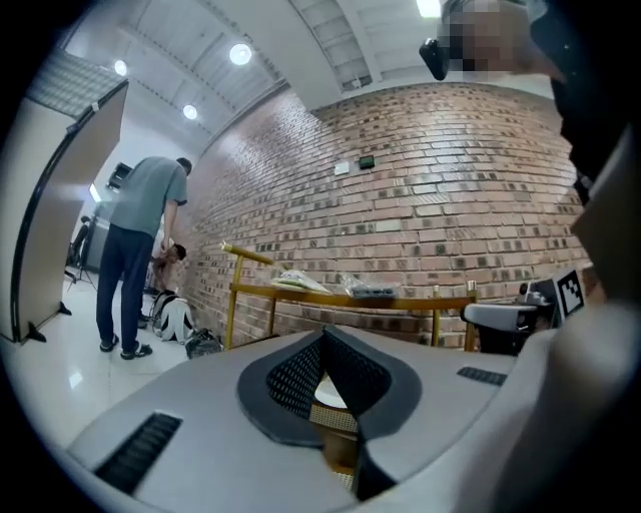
Compared with the spot near [373, 291], is the spot near [298, 283] farther from the camera? Return a boolean. true
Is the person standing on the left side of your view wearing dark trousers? Yes, the person standing on the left is wearing dark trousers.
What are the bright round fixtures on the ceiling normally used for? They are normally used to light up the room.
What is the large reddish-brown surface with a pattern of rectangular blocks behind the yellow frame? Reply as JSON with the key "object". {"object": "brick wall"}
